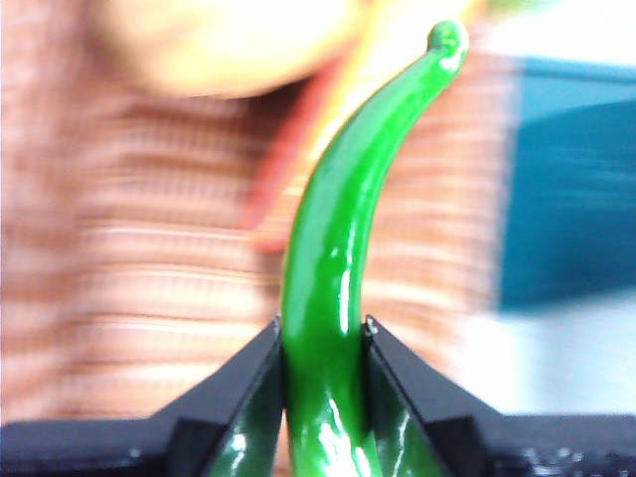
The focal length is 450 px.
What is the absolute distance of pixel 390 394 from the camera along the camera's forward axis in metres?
0.10

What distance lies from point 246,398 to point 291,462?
0.04 m

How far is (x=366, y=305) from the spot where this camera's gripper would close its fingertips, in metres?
0.10

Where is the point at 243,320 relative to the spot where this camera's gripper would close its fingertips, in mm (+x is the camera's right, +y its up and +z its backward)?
(-41, -14, -94)

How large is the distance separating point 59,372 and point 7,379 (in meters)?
0.02

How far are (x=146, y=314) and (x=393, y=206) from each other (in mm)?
130

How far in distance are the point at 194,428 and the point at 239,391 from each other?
12 mm

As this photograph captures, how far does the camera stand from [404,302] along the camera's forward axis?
0.23 metres

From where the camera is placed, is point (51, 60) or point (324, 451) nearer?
point (324, 451)

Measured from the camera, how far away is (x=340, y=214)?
0.11m

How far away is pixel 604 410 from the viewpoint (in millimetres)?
318

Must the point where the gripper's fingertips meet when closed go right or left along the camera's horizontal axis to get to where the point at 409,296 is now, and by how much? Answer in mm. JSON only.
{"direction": "right", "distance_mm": 42}

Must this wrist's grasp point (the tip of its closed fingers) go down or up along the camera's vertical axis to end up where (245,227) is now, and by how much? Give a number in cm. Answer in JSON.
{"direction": "up", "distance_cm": 3.3}

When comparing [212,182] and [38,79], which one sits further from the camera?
[212,182]

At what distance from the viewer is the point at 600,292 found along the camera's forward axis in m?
0.32

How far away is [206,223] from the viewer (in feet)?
0.73

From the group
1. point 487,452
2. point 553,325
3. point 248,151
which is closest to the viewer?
point 487,452

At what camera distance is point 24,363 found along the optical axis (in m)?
0.18

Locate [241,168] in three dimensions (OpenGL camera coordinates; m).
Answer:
(-0.043, 0.036, -0.232)

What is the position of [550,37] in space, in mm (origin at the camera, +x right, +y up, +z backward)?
(157, 141, -317)

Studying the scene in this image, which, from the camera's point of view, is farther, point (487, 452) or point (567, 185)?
point (567, 185)

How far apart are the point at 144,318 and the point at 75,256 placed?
0.04 metres

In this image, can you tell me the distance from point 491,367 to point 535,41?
0.730 feet

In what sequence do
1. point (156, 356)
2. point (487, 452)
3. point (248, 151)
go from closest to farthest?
point (487, 452)
point (156, 356)
point (248, 151)

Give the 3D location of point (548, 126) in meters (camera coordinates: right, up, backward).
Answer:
(0.152, 0.077, -0.310)

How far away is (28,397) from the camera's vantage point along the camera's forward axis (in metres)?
0.18

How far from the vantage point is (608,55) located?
0.34m
